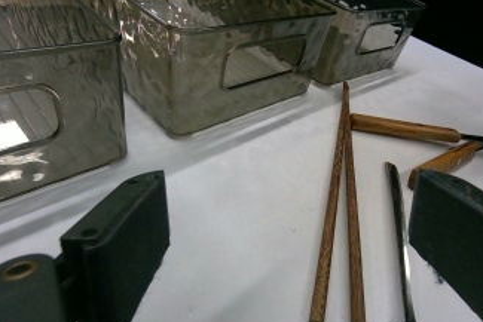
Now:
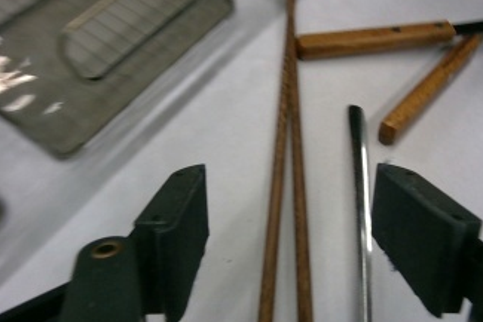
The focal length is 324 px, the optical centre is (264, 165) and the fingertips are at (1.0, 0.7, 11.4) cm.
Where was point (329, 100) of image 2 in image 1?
[372, 155]
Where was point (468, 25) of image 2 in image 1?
[470, 136]
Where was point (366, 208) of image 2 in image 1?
[405, 226]
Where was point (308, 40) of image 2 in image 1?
[359, 116]
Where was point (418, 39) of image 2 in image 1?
[435, 134]
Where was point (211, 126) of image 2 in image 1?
[285, 148]
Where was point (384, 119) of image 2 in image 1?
[412, 172]
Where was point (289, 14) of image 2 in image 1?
[343, 103]
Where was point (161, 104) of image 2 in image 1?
[249, 128]
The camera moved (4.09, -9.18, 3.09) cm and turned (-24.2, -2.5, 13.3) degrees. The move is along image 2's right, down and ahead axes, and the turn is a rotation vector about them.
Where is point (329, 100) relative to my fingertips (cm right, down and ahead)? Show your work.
Match in image 1: (372, 155)
Lens distortion: small
Corrected for the turn = (372, 155) rotated by (24.2, 2.5, -13.3) degrees = (380, -25)
Parallax in y = -25 - 100 = -125 px
Pixels from centre = -25 - 165 = -190 px
Depth = (focal length * move down - pixels from centre * move ahead) / parallax = (324 * (-9.18) - (-190) * 3.09) / (-125) = (-2974.32 - (-587.1)) / (-125) = -2387.22 / (-125) = 19.1 cm
Right of the camera = (x - centre x) * depth / focal length = (329 - 264) * 19.1 / 324 = 3.8 cm
Down from the camera = (y - centre y) * depth / focal length = (100 - 165) * 19.1 / 324 = -3.8 cm
Offset = (right, down, depth) - fingertips = (3.8, -3.8, 19.1) - (1.0, 0.7, 11.4) = (2.8, -4.5, 7.7) cm
Is that point where the fingertips would close? no
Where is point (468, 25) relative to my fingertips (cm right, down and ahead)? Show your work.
Match in image 1: (470, 136)
Lens distortion: small
Corrected for the turn = (470, 136) rotated by (24.2, 2.5, -13.3) degrees = (498, -83)
Parallax in y = -83 - 25 = -108 px
Pixels from centre = -83 - 165 = -248 px
Depth = (focal length * move down - pixels from centre * move ahead) / parallax = (324 * (-9.18) - (-248) * 3.09) / (-108) = (-2974.32 - (-766.32)) / (-108) = -2208 / (-108) = 20.4 cm
Right of the camera ~ 13.0 cm
Down from the camera ~ -8.9 cm
Offset = (right, down, depth) - fingertips = (13.0, -8.9, 20.4) - (1.0, 0.7, 11.4) = (12.0, -9.6, 9.0) cm
Is that point where the fingertips would close? no
